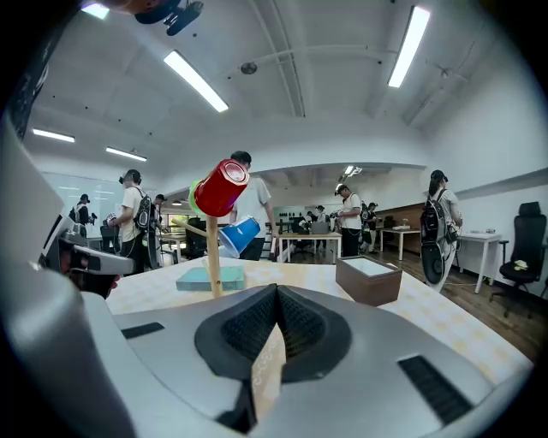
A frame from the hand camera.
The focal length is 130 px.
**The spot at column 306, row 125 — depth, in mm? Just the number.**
2640

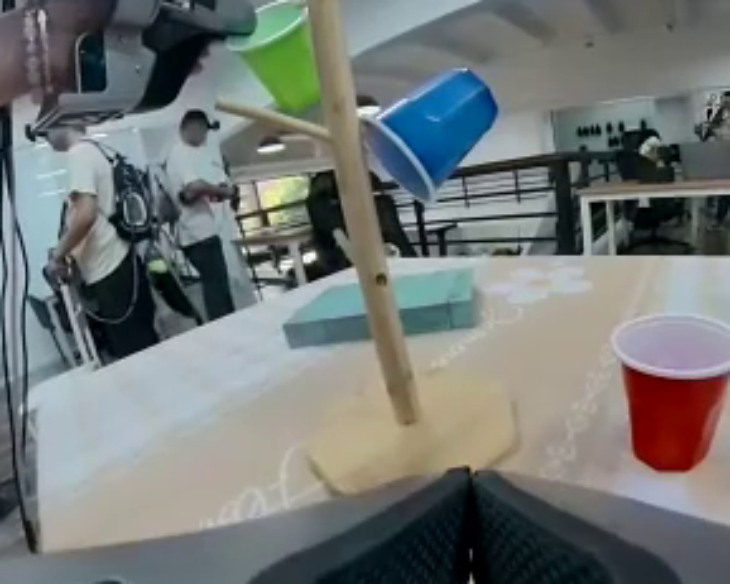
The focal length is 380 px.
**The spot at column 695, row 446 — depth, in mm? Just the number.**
154

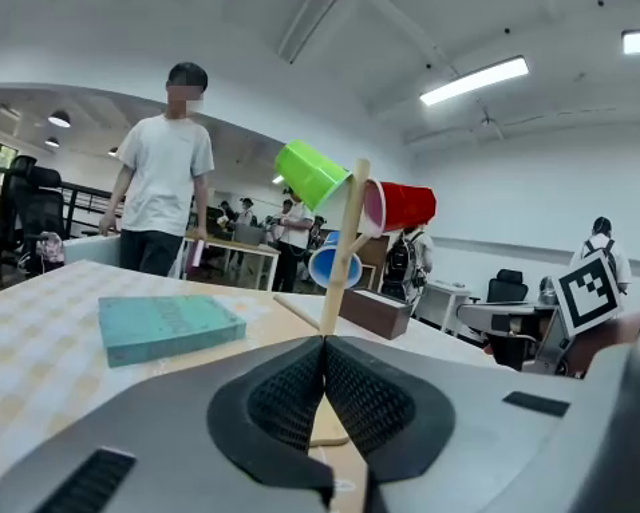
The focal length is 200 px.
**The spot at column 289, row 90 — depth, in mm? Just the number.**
2444

